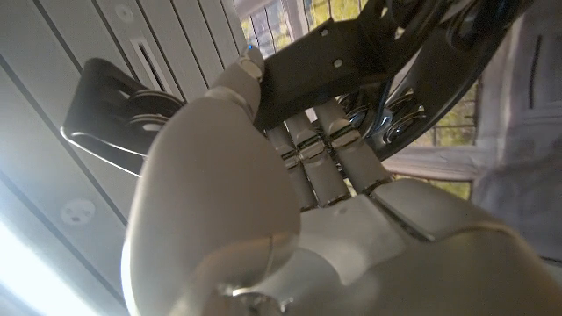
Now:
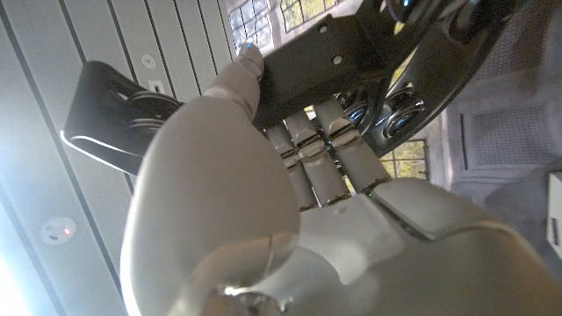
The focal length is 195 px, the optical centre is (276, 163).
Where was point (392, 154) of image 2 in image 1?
hidden
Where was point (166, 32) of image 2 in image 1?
out of view
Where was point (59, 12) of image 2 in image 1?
out of view
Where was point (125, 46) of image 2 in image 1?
out of view
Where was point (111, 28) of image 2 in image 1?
out of view
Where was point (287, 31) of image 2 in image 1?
out of view
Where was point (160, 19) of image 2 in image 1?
out of view
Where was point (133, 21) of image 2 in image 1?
out of view
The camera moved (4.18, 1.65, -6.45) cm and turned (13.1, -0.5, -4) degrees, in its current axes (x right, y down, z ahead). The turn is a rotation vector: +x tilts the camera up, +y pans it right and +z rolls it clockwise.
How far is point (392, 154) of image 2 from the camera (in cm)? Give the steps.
In image 1: hidden, so can't triangulate
Depth: about 55.5 cm
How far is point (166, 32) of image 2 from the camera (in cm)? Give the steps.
In image 1: out of view, so can't triangulate
Depth: about 130.2 cm
